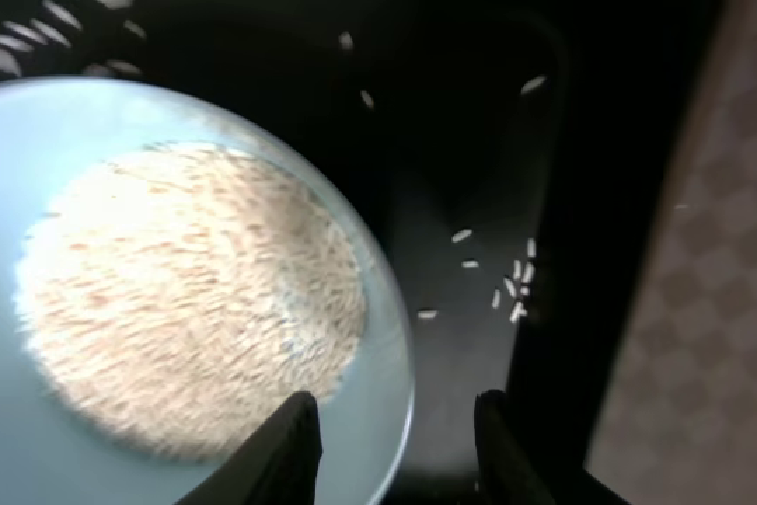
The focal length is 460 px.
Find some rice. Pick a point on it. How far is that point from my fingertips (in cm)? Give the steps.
Where the fingertips would meet: at (392, 414), depth ≈ 9.5 cm
Rice: at (189, 300), depth ≈ 13.2 cm
Forward = object depth - fingertip depth = 13.2 - 9.5 = 3.7 cm
Right of the fingertips ≈ -5.9 cm
Down from the fingertips ≈ -2.0 cm
Straight-line distance = √(forward² + right² + down²) = √(3.7² + (-5.9)² + (-2.0)²) = 7.2 cm
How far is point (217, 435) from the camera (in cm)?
14.3
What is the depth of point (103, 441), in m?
0.140
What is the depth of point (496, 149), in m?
0.130
